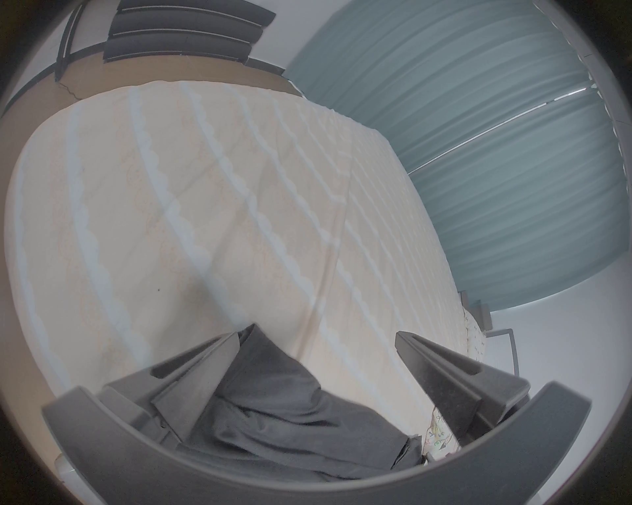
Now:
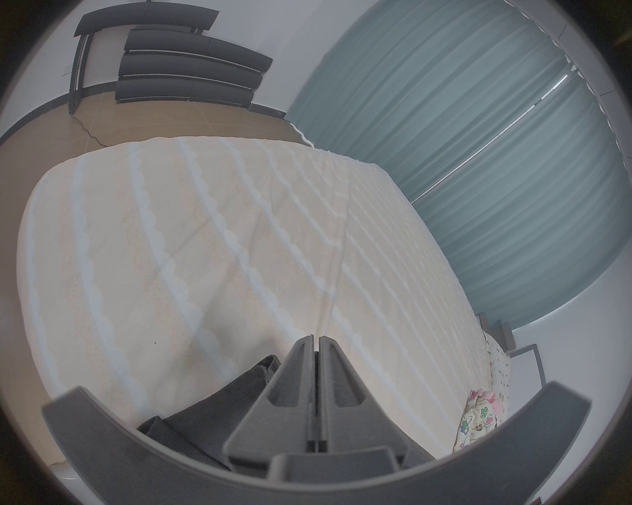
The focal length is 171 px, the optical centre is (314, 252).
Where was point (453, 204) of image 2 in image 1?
[449, 182]
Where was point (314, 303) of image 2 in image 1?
[320, 254]
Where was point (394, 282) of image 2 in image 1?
[390, 245]
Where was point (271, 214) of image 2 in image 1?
[278, 163]
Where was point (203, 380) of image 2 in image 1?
[211, 328]
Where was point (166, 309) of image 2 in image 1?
[170, 253]
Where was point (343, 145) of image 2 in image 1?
[343, 107]
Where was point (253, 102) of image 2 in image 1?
[250, 56]
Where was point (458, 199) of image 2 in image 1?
[454, 177]
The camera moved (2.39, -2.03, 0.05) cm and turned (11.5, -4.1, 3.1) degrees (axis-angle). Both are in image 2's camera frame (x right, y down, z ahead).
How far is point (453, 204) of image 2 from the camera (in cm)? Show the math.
Match in image 1: (449, 182)
Lens distortion: too large to triangulate
Depth ≈ 110.6 cm
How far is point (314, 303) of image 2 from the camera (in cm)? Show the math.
Match in image 1: (320, 254)
Lens distortion: small
Without the rotation = (320, 254) rotated by (-11.5, 4.1, -3.1) degrees = (334, 288)
Parallax in x = 334 - 314 = 20 px
Pixels from centre = 334 - 314 = 20 px
Depth = (focal length * move right - pixels from centre * move ahead) / parallax = (171 * 2.39 - 20 * 0.05) / 20 = (408.69 - 1) / 20 = 407.69 / 20 = 20.4 cm
